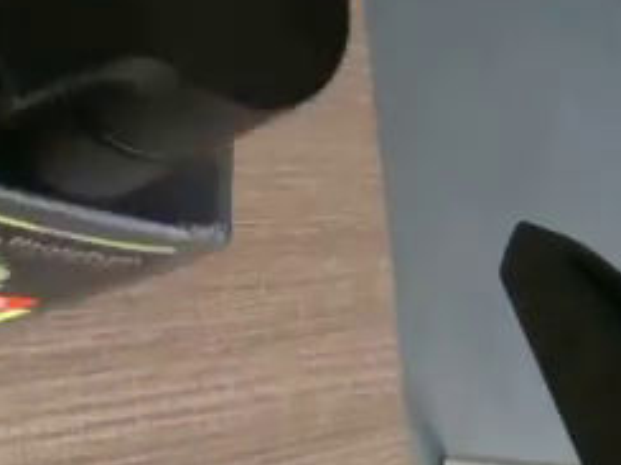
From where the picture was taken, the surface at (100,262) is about 0.116 meters away.
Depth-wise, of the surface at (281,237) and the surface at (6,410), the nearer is the surface at (6,410).
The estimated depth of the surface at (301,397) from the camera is 0.289 meters.
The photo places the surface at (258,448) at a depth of 0.271 meters.
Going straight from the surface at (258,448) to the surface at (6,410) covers 0.092 meters.
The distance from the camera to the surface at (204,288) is 0.265 meters.
